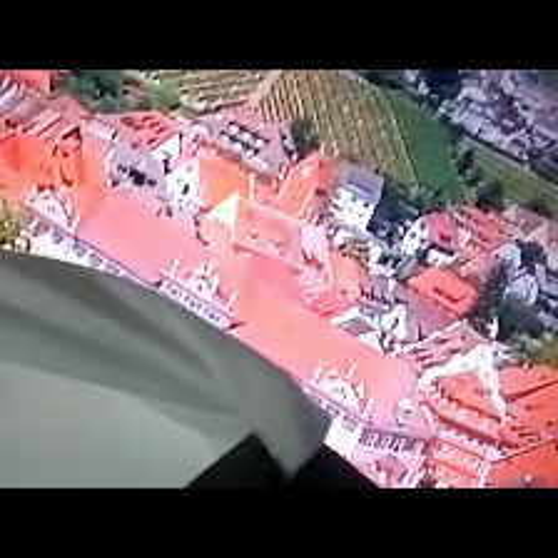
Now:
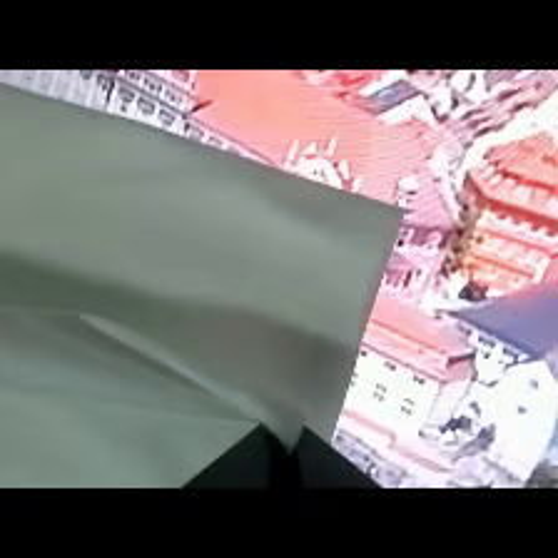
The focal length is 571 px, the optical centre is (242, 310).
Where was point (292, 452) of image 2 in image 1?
on the gripper
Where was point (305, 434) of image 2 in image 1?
on the gripper
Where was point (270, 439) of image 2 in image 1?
on the gripper
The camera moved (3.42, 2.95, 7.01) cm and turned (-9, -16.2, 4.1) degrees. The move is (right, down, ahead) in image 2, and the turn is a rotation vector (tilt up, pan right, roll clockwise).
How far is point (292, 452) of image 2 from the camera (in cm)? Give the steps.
Match in image 1: it moves with the camera, so can't triangulate
Depth ≈ 16.7 cm
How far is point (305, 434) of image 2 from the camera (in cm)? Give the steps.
Match in image 1: it moves with the camera, so can't triangulate
Depth ≈ 17.6 cm
